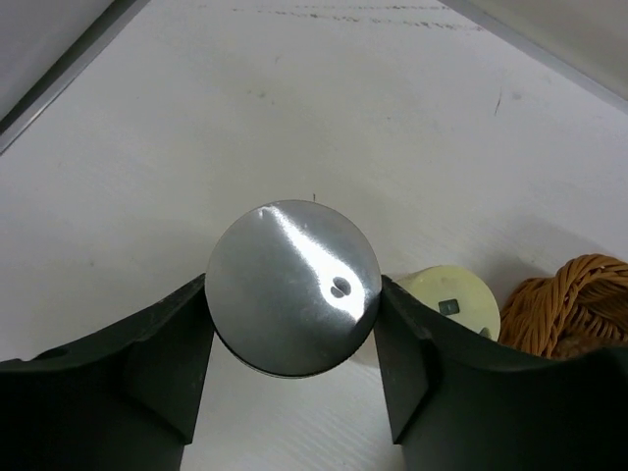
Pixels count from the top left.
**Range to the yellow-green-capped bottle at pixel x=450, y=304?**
0.170m

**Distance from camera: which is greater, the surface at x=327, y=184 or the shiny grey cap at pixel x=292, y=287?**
the surface at x=327, y=184

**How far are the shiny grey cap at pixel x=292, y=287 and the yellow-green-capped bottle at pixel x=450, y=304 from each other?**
0.085m

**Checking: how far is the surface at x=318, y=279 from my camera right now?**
0.122m

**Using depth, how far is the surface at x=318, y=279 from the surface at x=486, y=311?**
0.093m

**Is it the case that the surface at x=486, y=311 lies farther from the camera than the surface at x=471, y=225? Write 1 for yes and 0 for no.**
0

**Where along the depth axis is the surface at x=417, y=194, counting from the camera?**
0.296m

